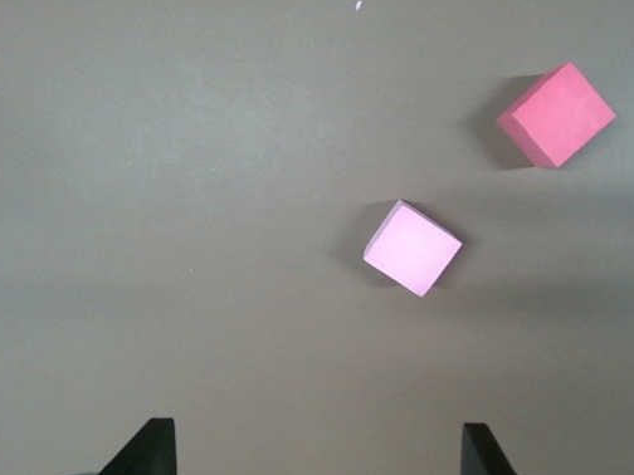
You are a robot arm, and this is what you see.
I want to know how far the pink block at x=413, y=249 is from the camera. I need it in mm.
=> 424
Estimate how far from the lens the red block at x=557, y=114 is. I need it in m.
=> 0.390
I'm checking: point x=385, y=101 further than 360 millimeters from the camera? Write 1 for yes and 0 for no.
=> 1
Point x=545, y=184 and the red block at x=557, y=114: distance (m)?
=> 0.085
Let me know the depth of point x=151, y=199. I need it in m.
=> 0.515
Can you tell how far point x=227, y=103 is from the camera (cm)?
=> 48.9
